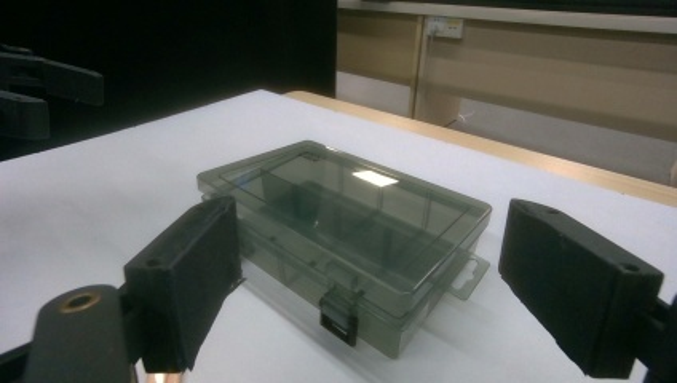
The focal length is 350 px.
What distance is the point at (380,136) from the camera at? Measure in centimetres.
49.2
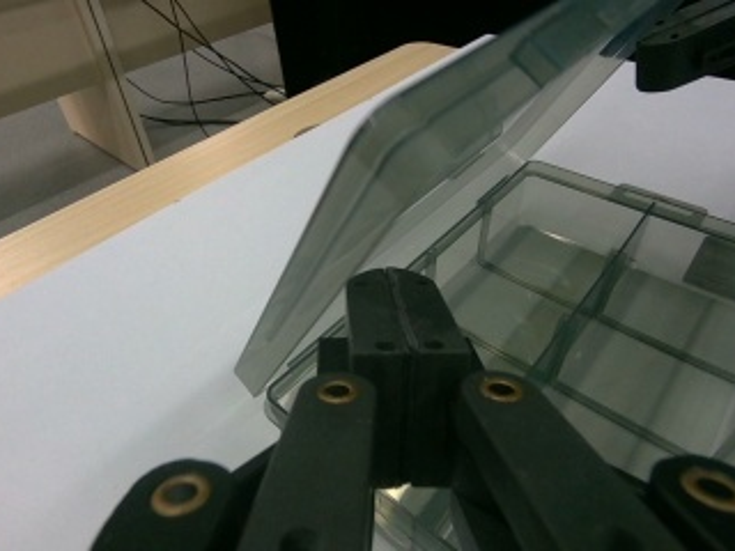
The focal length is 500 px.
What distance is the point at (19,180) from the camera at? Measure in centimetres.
172.8
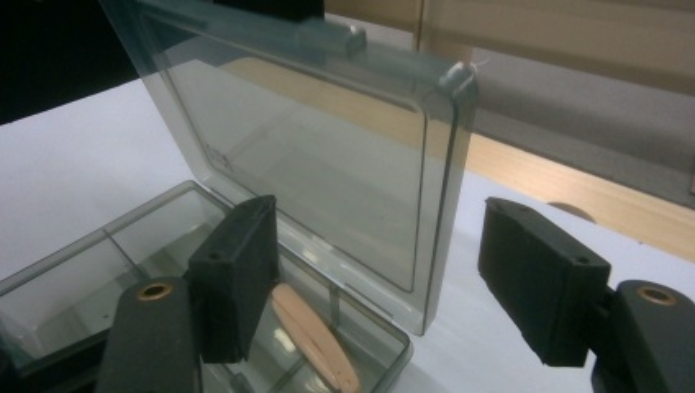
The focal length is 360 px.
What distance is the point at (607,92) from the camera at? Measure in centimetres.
194.2
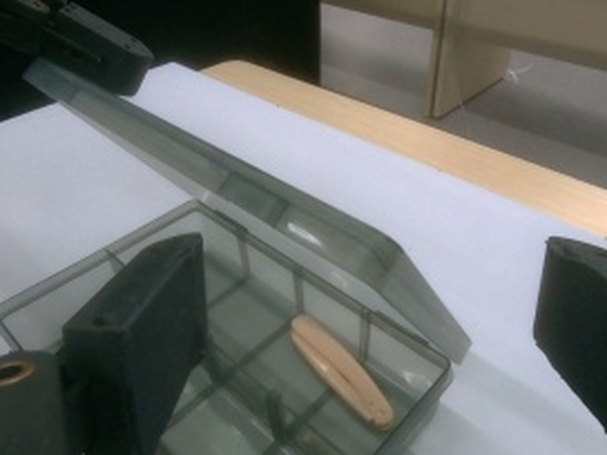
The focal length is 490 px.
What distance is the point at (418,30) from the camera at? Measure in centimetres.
235.4
